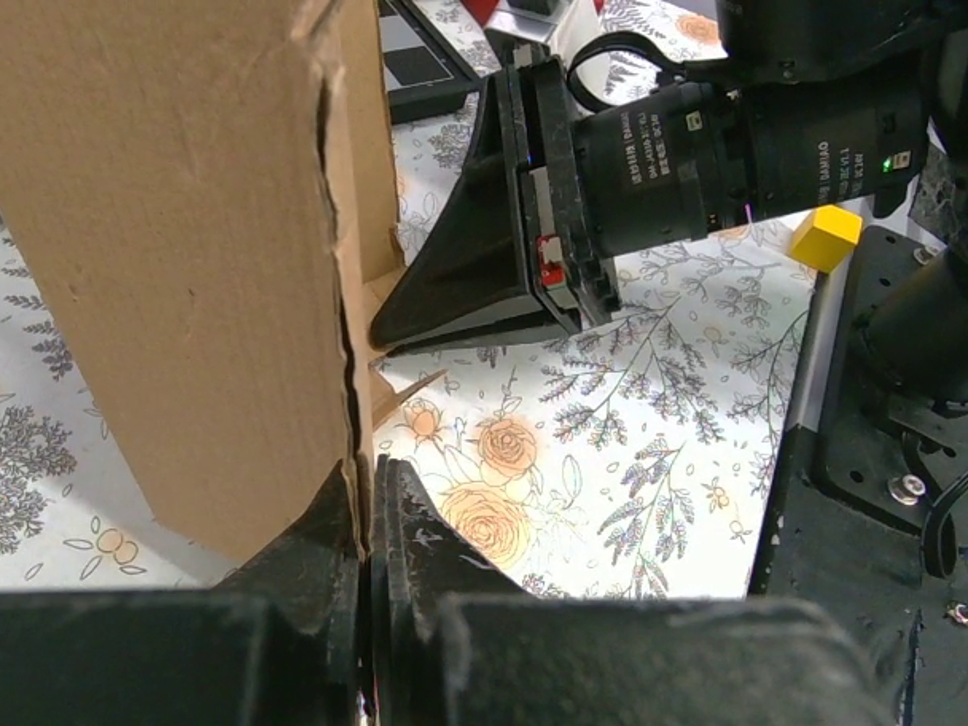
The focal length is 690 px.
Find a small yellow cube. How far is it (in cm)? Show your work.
Position in the image: (828, 231)
Edge pixels: (799, 226), (852, 248)
Size in the image = sqrt((852 - 799)**2 + (248 - 226)**2) = 57 px
Real size ~ 3.0 cm
Distance = focal length * real size / size in the image = 690 * 3.0 / 57 = 36.3 cm
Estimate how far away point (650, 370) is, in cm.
33.8
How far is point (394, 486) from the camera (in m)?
0.12
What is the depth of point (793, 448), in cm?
32.1
